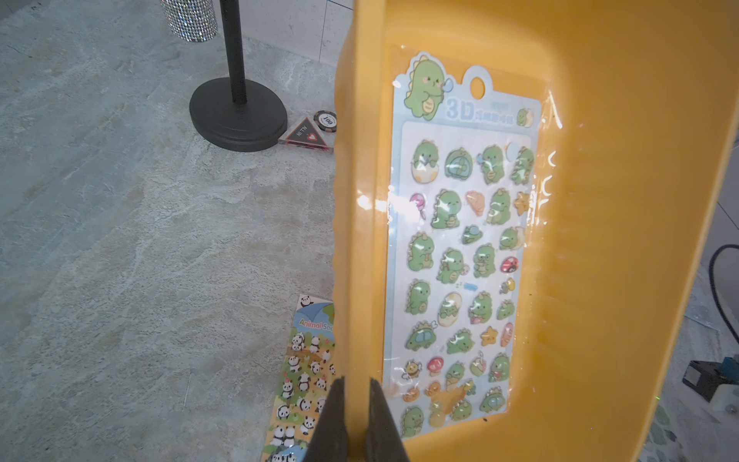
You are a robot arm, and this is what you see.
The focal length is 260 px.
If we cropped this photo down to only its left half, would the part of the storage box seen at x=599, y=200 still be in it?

No

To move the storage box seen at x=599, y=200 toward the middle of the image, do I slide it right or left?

Left

